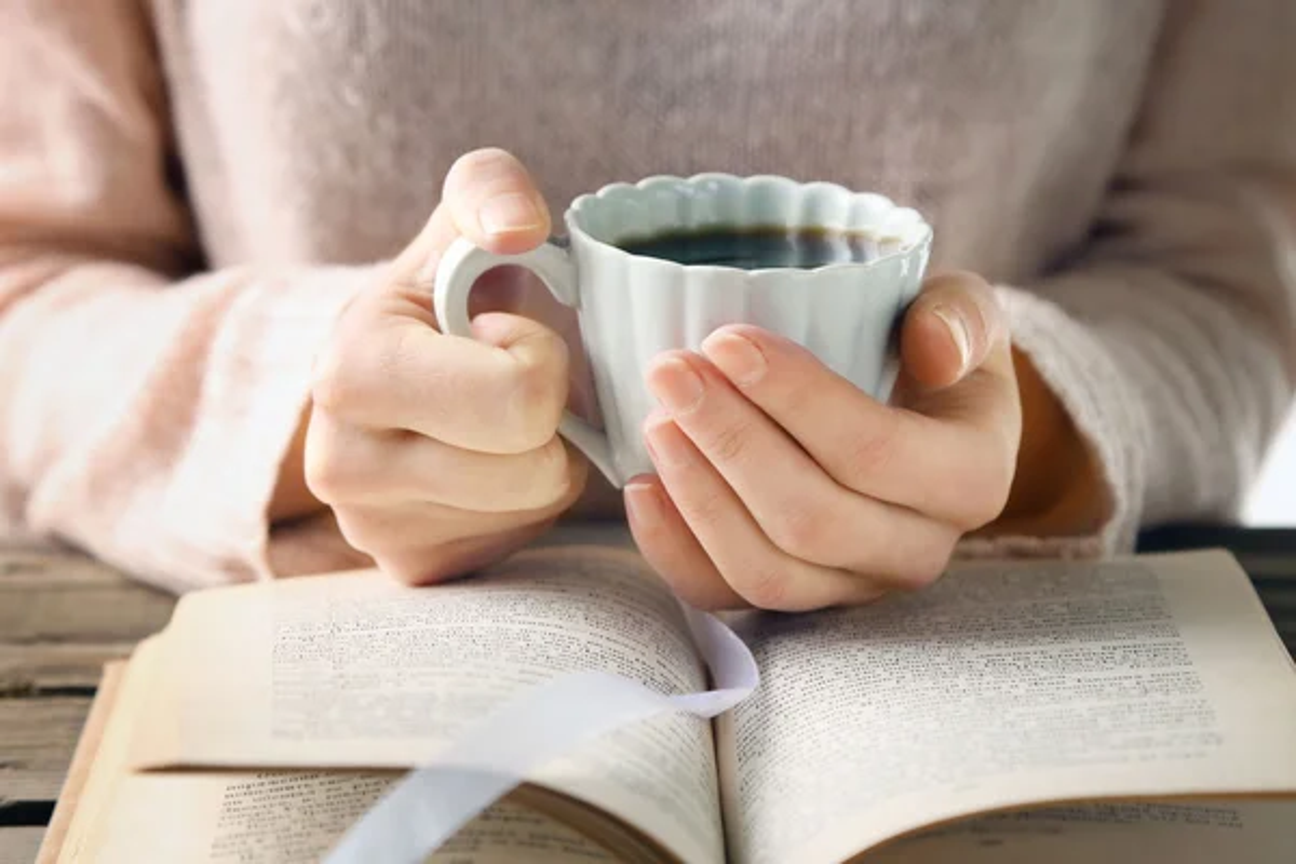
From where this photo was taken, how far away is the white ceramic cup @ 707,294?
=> I'd estimate 42.5 cm.
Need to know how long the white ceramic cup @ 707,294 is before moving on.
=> Approximately 12.0 cm.
